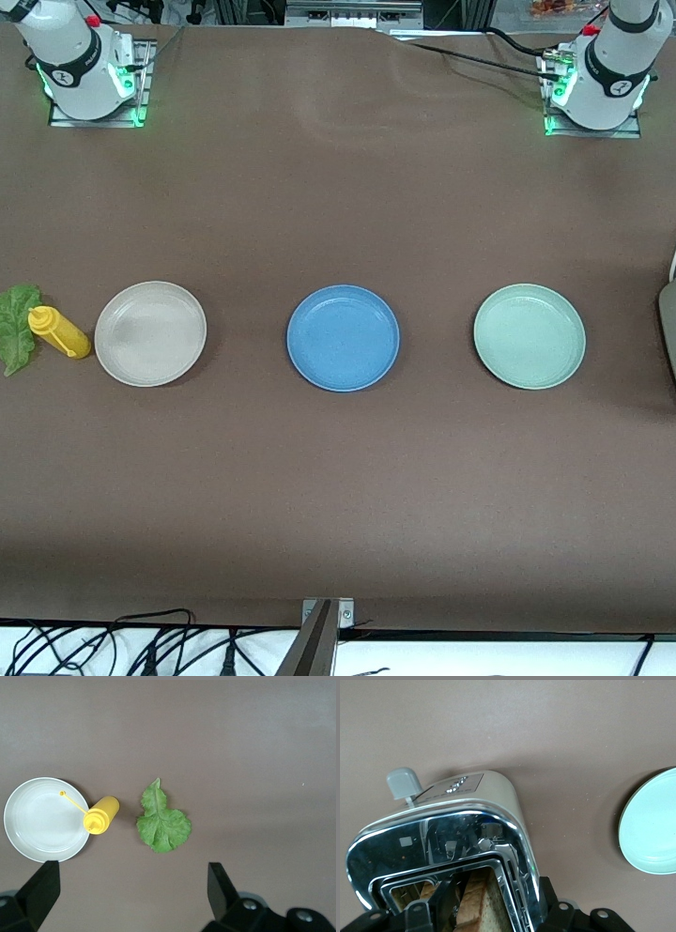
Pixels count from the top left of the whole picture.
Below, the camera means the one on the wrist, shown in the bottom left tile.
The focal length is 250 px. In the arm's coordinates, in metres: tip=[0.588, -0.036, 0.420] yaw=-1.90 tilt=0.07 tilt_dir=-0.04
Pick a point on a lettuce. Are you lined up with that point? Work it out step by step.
Lettuce: pixel (162, 822)
Spot straight below the gripper: (149, 793)
Gap right in the picture ~ 0.030 m
Gap up in the picture ~ -0.067 m
Picture right, in the arm's axes = (cos(yaw), sin(yaw)) = (cos(-1.90), sin(-1.90)) = (-0.323, -0.946)
Picture up, in the arm's axes = (-sin(yaw), cos(yaw)) = (0.946, -0.323)
Move = gap right * picture right + gap up * picture up = 0.030 * (-0.323, -0.946) + (-0.067) * (0.946, -0.323) = (-0.073, -0.007) m
Goal = tip + move = (0.588, -0.036) + (-0.073, -0.007) = (0.515, -0.043) m
Length of the move = sqrt((-0.073)**2 + (-0.007)**2) = 0.073 m
Lined up (within 0.02 m)? 0.073 >= 0.02, so no
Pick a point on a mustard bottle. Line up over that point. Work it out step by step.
Mustard bottle: pixel (101, 814)
Spot straight below the gripper: (149, 793)
Gap right in the picture ~ -0.083 m
Gap up in the picture ~ -0.021 m
Picture right, in the arm's axes = (cos(yaw), sin(yaw)) = (cos(-1.90), sin(-1.90)) = (-0.323, -0.946)
Picture up, in the arm's axes = (-sin(yaw), cos(yaw)) = (0.946, -0.323)
Move = gap right * picture right + gap up * picture up = -0.083 * (-0.323, -0.946) + (-0.021) * (0.946, -0.323) = (0.007, 0.085) m
Goal = tip + move = (0.588, -0.036) + (0.007, 0.085) = (0.595, 0.049) m
Length of the move = sqrt(0.007**2 + 0.085**2) = 0.085 m
Lined up before the move (within 0.02 m)? 0.085 >= 0.02, so no
